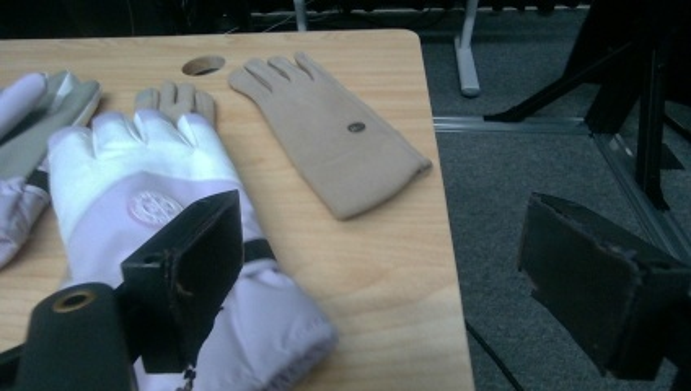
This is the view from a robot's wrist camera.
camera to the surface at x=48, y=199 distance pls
That's 25.5cm.
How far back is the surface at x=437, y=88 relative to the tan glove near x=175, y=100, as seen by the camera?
Approximately 111.2cm.
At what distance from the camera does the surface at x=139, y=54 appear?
The surface at x=139, y=54 sits about 43.7cm away.
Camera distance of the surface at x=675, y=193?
The surface at x=675, y=193 sits about 101.8cm away.
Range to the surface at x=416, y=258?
That's 21.6cm.
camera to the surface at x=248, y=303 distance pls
About 16.5cm.
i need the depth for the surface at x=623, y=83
The surface at x=623, y=83 sits about 107.1cm away.
